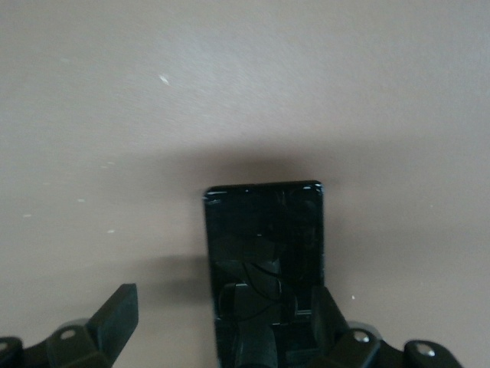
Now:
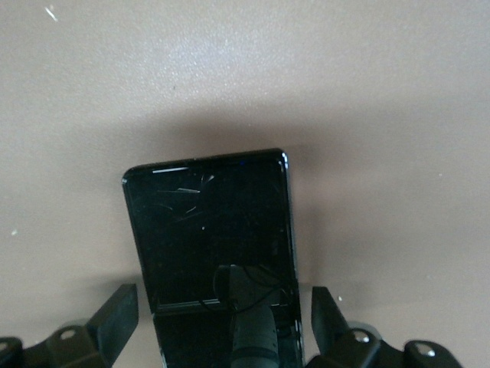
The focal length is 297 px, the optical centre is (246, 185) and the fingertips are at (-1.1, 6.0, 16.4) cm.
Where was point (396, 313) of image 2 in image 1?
[396, 312]
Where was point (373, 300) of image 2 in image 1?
[378, 299]
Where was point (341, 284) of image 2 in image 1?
[356, 283]
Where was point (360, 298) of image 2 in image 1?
[369, 297]
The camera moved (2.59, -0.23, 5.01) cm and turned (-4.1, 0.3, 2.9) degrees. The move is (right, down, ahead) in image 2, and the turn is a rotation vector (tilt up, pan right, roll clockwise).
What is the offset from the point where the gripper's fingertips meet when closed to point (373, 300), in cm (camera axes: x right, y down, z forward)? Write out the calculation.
Same point in image 1: (378, 299)
Lens distortion: small
With the camera's turn undone = (378, 299) rotated by (4.1, -0.3, -2.9) degrees = (378, 268)
Parallax in y = 268 - 300 = -32 px
Pixels from centre = 268 - 185 = 83 px
Depth = (focal length × move down - pixels from centre × move ahead) / parallax = (297 × (-0.23) - 83 × 5.01) / (-32) = (-68.31 - 415.83) / (-32) = -484.14 / (-32) = 15.1 cm
Right of the camera = (x - centre x) × depth / focal length = (373 - 246) × 15.1 / 297 = 6.5 cm
Down from the camera = (y - centre y) × depth / focal length = (300 - 185) × 15.1 / 297 = 5.8 cm
From the fingertips = (right, down, depth) - fingertips = (6.5, 5.8, 15.1) - (-1.1, 6.0, 16.4) = (7.6, -0.2, -1.3) cm
Is that point where the fingertips would close? no
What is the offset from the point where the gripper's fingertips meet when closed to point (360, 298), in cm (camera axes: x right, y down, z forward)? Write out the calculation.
Same point in image 1: (369, 297)
Lens distortion: small
With the camera's turn undone = (369, 297) rotated by (4.1, -0.3, -2.9) degrees = (369, 267)
Parallax in y = 267 - 298 = -31 px
Pixels from centre = 267 - 185 = 82 px
Depth = (focal length × move down - pixels from centre × move ahead) / parallax = (297 × (-0.23) - 82 × 5.01) / (-31) = (-68.31 - 410.82) / (-31) = -479.13 / (-31) = 15.5 cm
Right of the camera = (x - centre x) × depth / focal length = (360 - 246) × 15.5 / 297 = 5.9 cm
Down from the camera = (y - centre y) × depth / focal length = (298 - 185) × 15.5 / 297 = 5.9 cm
From the fingertips = (right, down, depth) - fingertips = (5.9, 5.9, 15.5) - (-1.1, 6.0, 16.4) = (7.0, -0.1, -0.9) cm
Is that point where the fingertips would close? no
